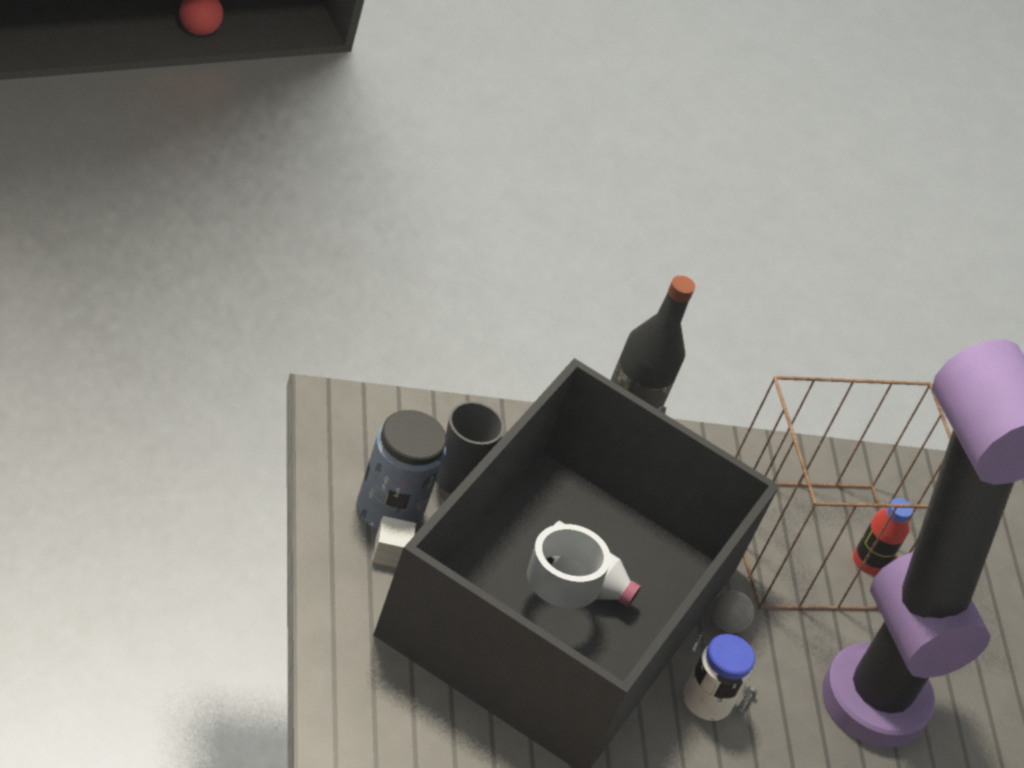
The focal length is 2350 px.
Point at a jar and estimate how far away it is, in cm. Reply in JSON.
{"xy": [719, 677], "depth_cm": 274.6}
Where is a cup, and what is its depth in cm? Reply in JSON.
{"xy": [468, 441], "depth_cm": 285.9}
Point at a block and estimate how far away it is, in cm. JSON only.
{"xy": [392, 540], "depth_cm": 281.9}
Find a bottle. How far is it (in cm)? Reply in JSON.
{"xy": [886, 540], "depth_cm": 298.1}
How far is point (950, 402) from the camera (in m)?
2.455
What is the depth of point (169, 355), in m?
3.875
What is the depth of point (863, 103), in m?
4.807
